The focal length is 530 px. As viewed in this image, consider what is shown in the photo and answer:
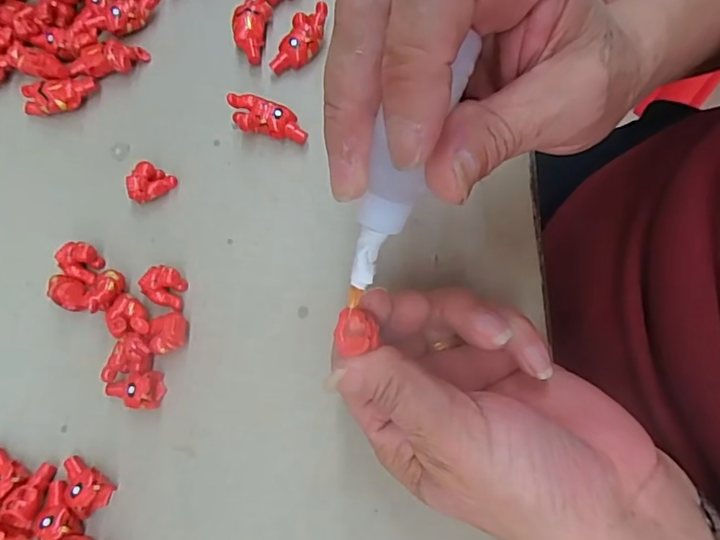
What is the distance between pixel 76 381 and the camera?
0.254 m

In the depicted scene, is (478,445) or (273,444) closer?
(478,445)

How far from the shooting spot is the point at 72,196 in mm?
278

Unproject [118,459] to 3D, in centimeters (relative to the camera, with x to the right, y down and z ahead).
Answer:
(-11.1, 8.6, 24.2)

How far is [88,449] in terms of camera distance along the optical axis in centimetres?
24.3

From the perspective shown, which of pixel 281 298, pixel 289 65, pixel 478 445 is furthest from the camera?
pixel 289 65

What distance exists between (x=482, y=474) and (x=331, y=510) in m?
0.089

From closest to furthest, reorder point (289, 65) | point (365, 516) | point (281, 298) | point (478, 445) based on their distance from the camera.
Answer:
point (478, 445)
point (365, 516)
point (281, 298)
point (289, 65)

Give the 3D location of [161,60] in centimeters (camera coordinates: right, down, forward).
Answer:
(-11.0, -11.7, 29.4)

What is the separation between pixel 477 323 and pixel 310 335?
85mm

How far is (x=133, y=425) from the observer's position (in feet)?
0.804

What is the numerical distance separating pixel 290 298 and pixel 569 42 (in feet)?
0.528

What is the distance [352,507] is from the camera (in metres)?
0.233

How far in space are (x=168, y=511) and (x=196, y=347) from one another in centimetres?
7.3

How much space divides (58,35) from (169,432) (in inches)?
8.80

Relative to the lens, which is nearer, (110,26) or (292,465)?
(292,465)

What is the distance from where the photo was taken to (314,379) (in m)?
0.245

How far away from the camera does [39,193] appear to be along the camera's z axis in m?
0.280

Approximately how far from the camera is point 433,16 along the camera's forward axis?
0.122m

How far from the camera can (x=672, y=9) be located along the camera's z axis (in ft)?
0.679

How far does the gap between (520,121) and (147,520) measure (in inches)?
8.84

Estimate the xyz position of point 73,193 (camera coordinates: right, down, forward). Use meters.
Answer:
(-0.151, -0.041, 0.279)

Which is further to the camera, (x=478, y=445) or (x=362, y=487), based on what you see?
(x=362, y=487)
